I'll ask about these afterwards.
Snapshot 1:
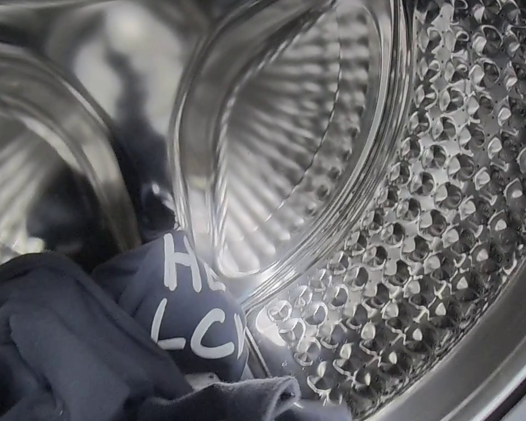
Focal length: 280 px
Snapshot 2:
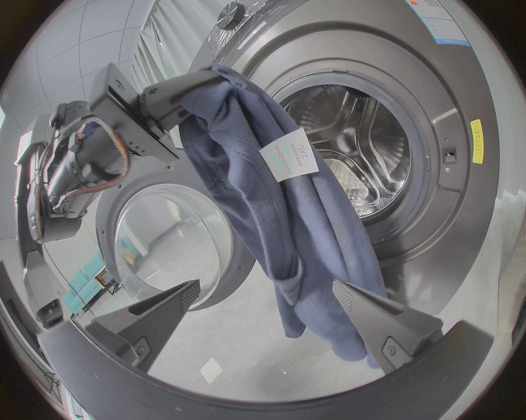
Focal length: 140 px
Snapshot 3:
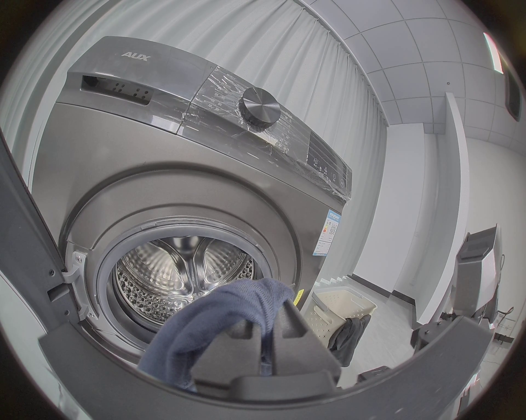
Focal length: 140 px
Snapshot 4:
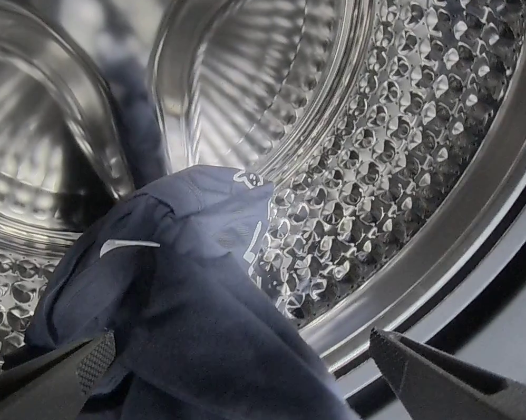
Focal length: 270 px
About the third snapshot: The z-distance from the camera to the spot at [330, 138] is 107 centimetres.
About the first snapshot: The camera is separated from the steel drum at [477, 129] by 21 centimetres.
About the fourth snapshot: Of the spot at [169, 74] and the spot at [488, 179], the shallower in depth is the spot at [488, 179].
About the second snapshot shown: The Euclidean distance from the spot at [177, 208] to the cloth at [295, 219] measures 28 centimetres.
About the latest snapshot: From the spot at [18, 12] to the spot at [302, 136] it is 31 centimetres.
